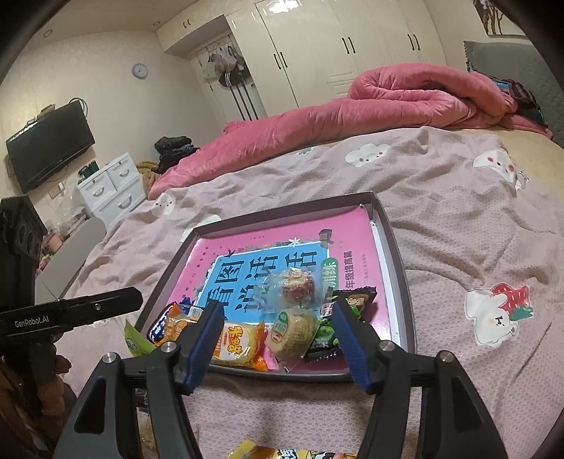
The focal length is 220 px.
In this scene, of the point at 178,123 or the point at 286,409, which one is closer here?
the point at 286,409

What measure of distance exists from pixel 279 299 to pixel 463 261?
7.88 inches

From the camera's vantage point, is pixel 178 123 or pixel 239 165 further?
pixel 178 123

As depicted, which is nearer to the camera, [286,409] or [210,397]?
[286,409]

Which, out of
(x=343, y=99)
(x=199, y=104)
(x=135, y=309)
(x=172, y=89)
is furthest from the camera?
(x=199, y=104)

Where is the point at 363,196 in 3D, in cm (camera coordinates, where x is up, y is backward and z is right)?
(6.9, -27.5, 11.4)

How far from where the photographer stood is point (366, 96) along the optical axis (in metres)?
0.691

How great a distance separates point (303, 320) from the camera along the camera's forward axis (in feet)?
0.513

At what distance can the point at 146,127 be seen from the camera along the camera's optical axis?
1767 millimetres

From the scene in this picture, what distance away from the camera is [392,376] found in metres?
0.057

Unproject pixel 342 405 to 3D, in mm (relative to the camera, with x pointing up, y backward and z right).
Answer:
(-120, -127, 48)

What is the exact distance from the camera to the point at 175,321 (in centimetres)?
17.8

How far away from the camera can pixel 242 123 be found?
128.6 centimetres

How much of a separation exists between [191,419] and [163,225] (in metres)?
0.444

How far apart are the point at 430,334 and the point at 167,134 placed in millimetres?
2793

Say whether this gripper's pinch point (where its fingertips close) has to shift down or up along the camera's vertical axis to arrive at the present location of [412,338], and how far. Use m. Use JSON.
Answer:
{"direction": "down", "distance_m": 0.028}

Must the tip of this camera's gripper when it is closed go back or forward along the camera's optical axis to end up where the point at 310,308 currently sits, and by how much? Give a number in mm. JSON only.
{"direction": "forward", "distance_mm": 57}

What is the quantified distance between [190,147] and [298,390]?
2423mm

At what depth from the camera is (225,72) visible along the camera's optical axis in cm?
239.2

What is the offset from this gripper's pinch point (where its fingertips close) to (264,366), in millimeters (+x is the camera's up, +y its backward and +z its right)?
(-67, -37, -14)

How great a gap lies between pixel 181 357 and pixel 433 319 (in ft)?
0.624

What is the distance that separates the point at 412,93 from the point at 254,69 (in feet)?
7.179

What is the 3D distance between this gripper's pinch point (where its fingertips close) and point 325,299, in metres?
0.071

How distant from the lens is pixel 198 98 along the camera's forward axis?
255.2cm

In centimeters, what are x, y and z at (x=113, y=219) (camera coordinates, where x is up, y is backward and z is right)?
(19.6, -118.9, -117.0)

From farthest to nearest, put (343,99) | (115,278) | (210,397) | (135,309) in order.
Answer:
(343,99) > (115,278) > (210,397) > (135,309)

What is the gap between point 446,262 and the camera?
0.178 metres
